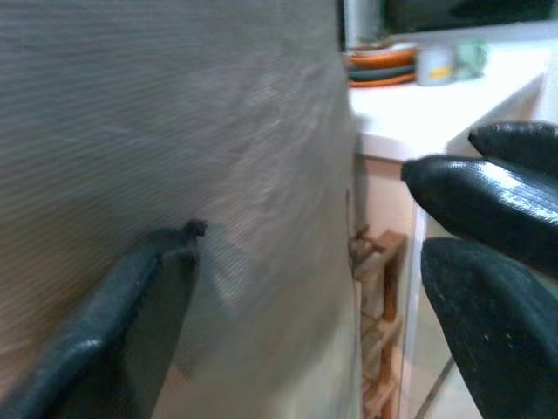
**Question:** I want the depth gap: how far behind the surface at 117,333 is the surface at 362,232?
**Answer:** 59.5 cm.

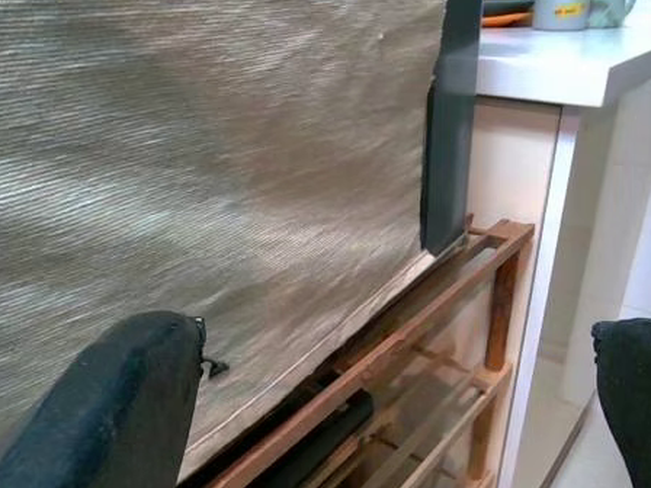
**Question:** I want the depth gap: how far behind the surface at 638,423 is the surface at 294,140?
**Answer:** 21.4 cm.

